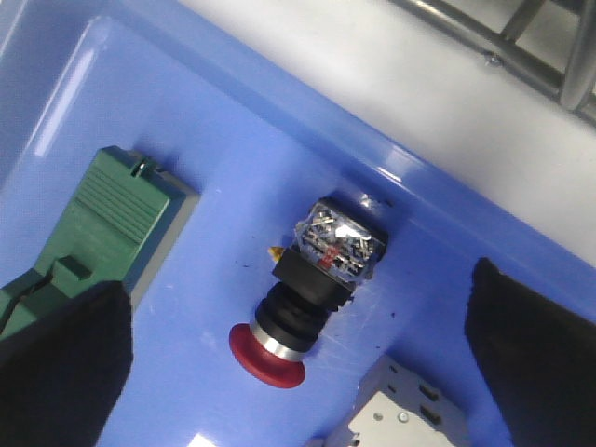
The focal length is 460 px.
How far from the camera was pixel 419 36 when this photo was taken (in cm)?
20.1

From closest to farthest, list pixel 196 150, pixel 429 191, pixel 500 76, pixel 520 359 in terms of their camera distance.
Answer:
pixel 520 359 → pixel 429 191 → pixel 500 76 → pixel 196 150

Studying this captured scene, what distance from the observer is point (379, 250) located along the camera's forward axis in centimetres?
18.3

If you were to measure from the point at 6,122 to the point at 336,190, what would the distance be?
0.171 m

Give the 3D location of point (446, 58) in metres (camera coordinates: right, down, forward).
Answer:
(0.064, -0.063, 0.199)

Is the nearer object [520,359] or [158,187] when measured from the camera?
[520,359]

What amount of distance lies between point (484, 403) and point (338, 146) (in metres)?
0.129

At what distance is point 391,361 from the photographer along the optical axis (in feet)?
0.670

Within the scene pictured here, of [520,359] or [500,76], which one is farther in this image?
[500,76]

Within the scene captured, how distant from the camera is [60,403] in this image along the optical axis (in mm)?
77

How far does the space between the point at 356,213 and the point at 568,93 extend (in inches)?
3.67

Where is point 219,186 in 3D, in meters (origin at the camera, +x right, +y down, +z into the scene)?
(-0.039, -0.008, 0.223)

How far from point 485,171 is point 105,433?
9.32 inches

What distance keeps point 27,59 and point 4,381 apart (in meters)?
0.206

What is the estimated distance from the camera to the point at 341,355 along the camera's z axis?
21.4 centimetres

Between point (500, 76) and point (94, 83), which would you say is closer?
point (500, 76)

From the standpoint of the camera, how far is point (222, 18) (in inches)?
8.64

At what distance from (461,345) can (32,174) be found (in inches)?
9.18

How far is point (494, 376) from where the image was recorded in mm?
96

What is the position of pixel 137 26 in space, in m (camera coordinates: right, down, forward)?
(-0.076, -0.083, 0.218)

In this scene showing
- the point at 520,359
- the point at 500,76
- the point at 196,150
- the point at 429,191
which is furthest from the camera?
the point at 196,150

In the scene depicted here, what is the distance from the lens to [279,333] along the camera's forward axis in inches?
7.39

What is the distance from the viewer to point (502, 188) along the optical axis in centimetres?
19.5
